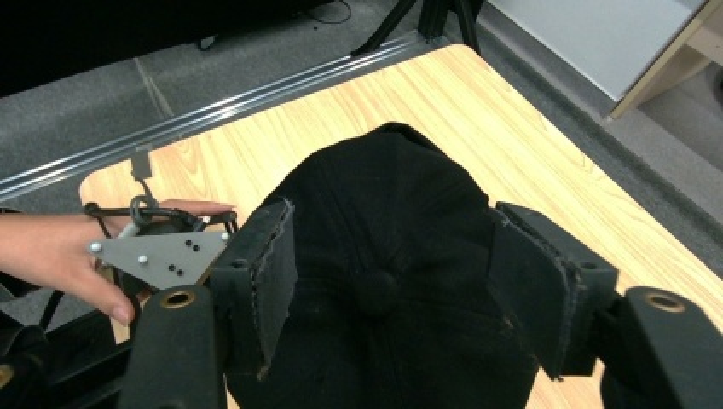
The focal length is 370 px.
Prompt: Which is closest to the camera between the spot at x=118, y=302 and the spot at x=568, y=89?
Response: spot at x=118, y=302

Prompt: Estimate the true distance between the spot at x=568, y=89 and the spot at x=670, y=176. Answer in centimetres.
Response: 48.1

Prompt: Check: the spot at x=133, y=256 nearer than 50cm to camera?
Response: Yes.

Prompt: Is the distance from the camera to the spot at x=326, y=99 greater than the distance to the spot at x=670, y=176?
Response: No.

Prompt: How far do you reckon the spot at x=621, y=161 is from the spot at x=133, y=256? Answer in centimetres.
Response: 153.6

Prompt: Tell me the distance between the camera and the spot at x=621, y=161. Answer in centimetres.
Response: 131.8

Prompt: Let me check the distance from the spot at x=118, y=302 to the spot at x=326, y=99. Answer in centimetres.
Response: 36.5

